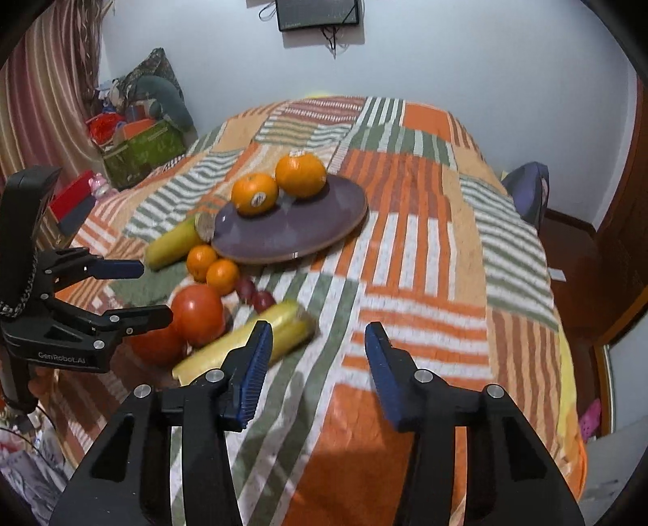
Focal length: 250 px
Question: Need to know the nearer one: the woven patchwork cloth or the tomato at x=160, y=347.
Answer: the tomato

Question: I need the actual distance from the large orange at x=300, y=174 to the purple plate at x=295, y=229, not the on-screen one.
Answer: 7.3 centimeters

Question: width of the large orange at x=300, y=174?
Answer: 6.5 centimeters

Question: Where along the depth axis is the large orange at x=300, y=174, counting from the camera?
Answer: 29.6 centimeters

